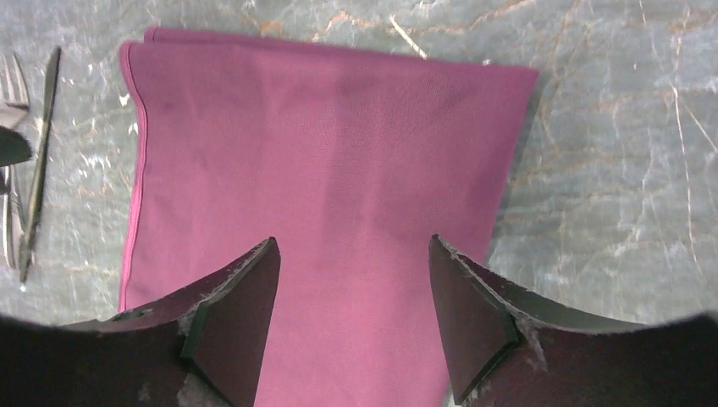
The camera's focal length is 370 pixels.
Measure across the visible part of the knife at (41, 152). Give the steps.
True size ≈ 21.8 cm
Edge pixels: (22, 282), (57, 47)
Apparent size = √((57 − 22)² + (282 − 47)²) = 238 px
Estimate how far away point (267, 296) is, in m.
0.13
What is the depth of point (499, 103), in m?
0.17
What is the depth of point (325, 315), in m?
0.22
